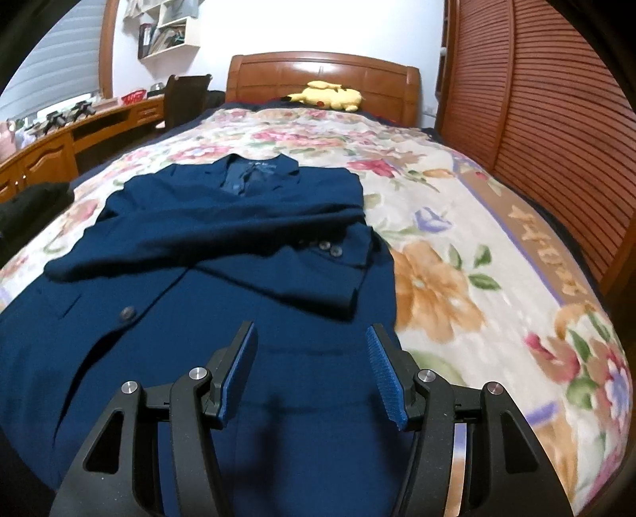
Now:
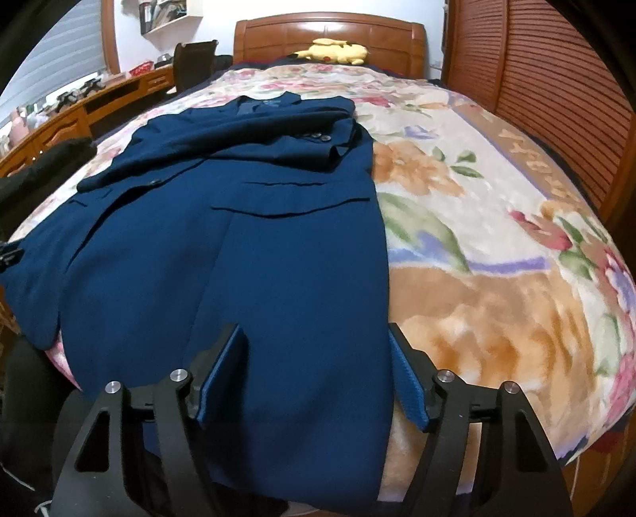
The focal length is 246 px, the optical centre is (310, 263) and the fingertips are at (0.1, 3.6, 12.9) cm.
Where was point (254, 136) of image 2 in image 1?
[250, 243]
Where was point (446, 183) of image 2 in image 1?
[467, 310]
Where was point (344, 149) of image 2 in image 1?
[361, 275]
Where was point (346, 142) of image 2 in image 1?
[363, 264]
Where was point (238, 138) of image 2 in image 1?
[230, 247]
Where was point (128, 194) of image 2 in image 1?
[100, 344]
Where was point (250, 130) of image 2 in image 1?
[244, 238]
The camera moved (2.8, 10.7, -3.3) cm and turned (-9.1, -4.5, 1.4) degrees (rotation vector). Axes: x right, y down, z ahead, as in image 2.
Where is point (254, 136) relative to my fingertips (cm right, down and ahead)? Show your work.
Match in image 1: (250, 243)
Lens distortion: too large to triangulate
Depth by eye ≈ 27.9 cm
Right of the camera ≈ -7.1 cm
Down from the camera ≈ -16.3 cm
From the fingertips = (right, down, depth) − fingertips = (-7.1, -16.3, 27.9) − (0.1, 3.6, 12.9) = (-7.2, -19.9, 15.0) cm
Would closing now pinch that exact spot? no
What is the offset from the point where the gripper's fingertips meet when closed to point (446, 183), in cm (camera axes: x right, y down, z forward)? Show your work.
Match in image 1: (467, 310)
Lens distortion: too large to triangulate
Depth by eye ≈ 24.9 cm
Right of the camera ≈ 16.1 cm
Down from the camera ≈ -9.5 cm
From the fingertips = (right, down, depth) − fingertips = (16.1, -9.5, 24.9) − (0.1, 3.6, 12.9) = (16.0, -13.1, 12.0) cm
Would closing now pinch that exact spot? no
